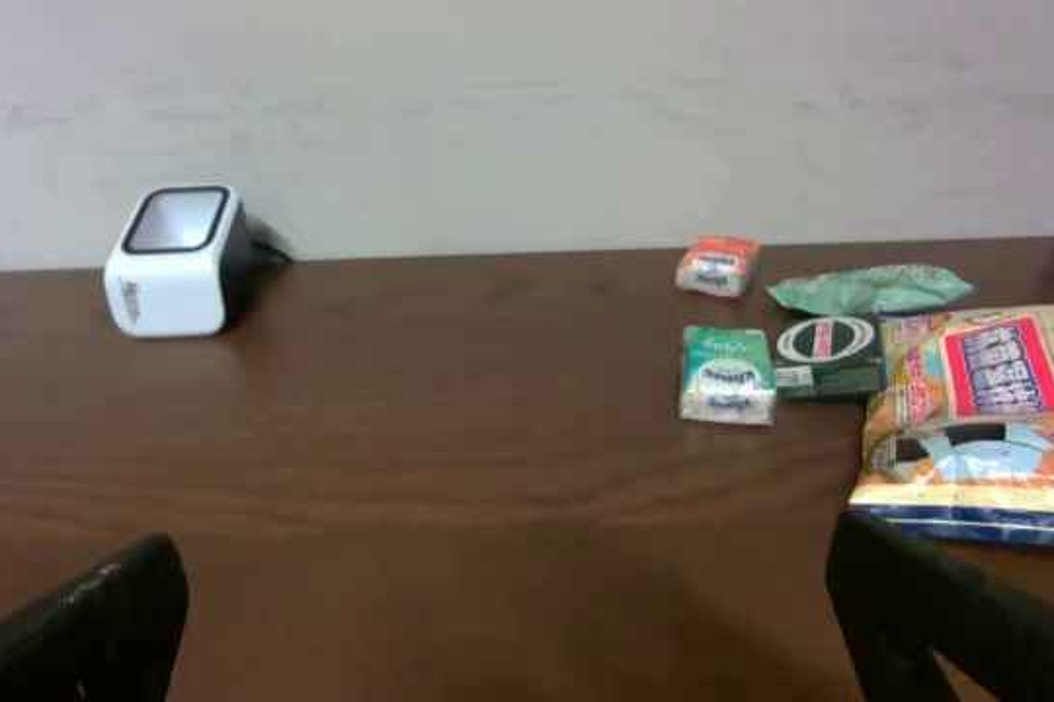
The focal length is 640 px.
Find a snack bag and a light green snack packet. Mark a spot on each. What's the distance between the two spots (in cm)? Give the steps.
Snack bag: at (719, 262), depth ≈ 51.8 cm
Light green snack packet: at (889, 289), depth ≈ 48.0 cm
Gap in the image plane ≈ 12.0 cm
Depth gap = 51.8 - 48.0 = 3.8 cm
Distance = sqrt(gap in the image plane^2 + depth gap^2) = sqrt(12.0^2 + 3.8^2) = 12.6 cm
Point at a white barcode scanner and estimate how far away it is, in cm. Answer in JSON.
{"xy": [180, 260], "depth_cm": 46.9}
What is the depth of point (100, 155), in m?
0.568
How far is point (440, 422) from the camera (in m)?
0.393
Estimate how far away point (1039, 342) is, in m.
0.346
